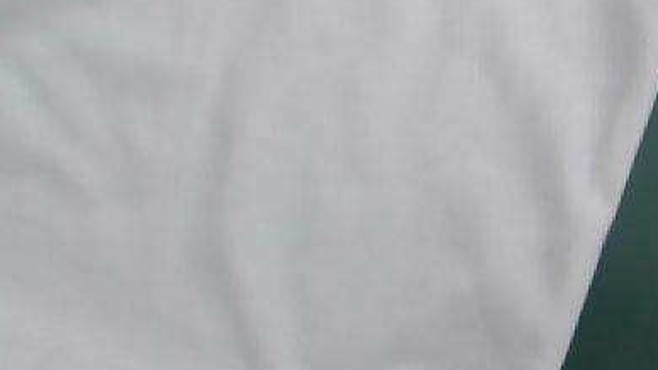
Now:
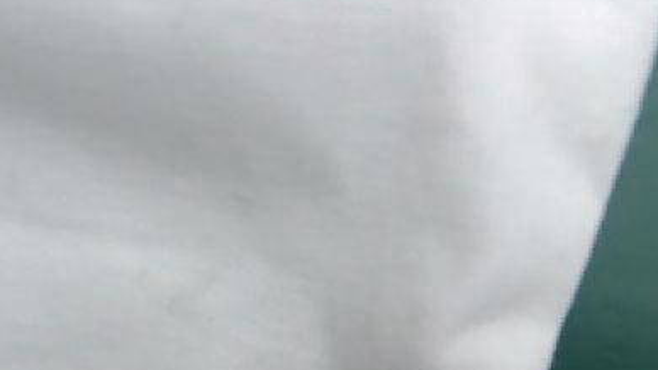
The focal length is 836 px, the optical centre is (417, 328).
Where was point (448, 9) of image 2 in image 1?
out of view
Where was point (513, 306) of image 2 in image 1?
out of view
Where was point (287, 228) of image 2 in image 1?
out of view
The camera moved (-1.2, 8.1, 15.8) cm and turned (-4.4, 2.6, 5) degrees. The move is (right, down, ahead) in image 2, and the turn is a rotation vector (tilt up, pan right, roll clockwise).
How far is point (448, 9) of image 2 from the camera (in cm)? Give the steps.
Same point in image 1: out of view, so can't triangulate
Depth by eye: about 9.8 cm
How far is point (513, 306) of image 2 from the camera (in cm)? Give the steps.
Same point in image 1: out of view, so can't triangulate
Depth by eye: about 10.7 cm
